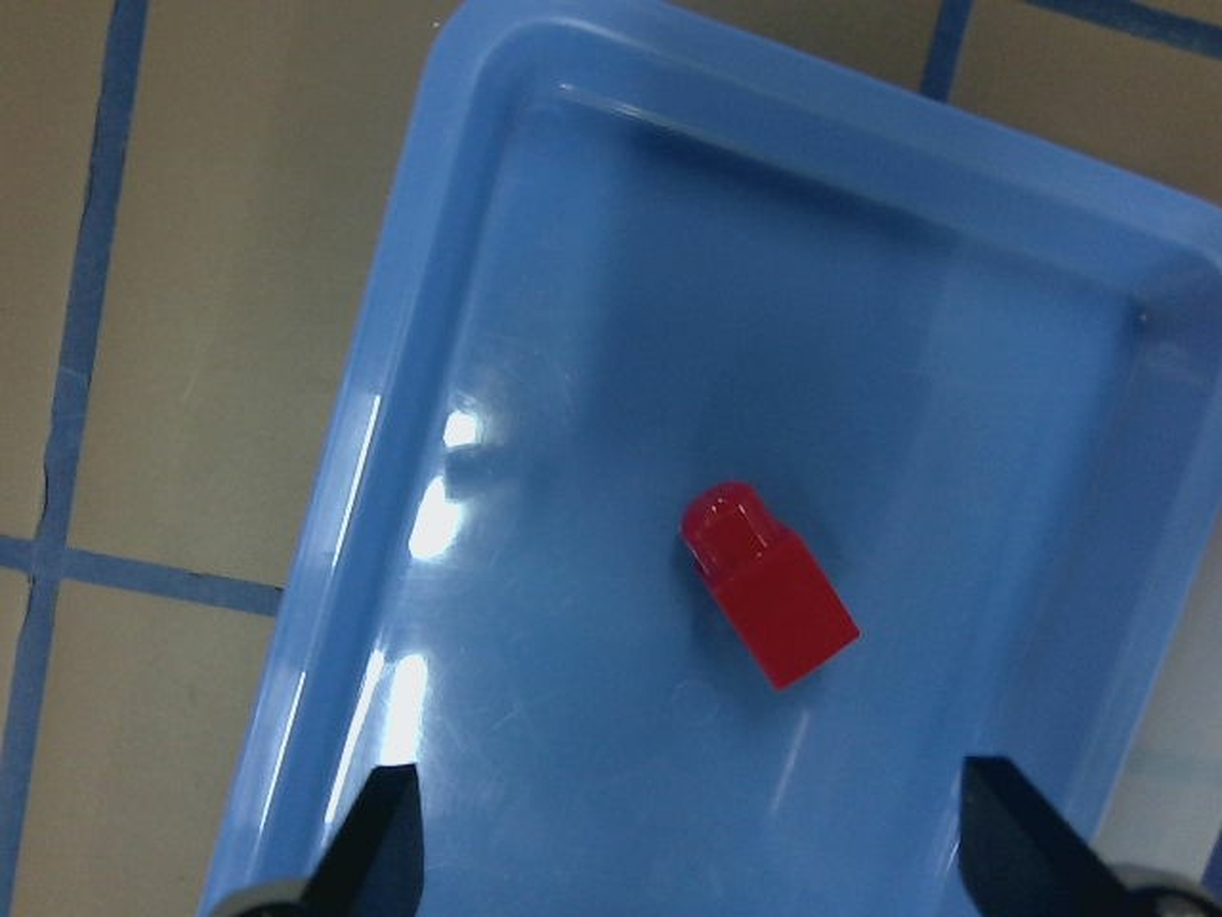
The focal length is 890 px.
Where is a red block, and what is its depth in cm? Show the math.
Position in the image: (770, 587)
Edge pixels: (706, 491), (821, 664)
Apparent span = √((821 - 706)² + (664 - 491)²) = 208 px
Physical span ≈ 5.9 cm
Depth = focal length × physical span / apparent span = 890 × 5.9 / 208 = 25.2 cm
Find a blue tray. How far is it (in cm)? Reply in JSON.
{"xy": [373, 497], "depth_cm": 24.6}
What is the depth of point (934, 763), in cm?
29.7
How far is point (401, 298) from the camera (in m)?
0.235
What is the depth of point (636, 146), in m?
0.257
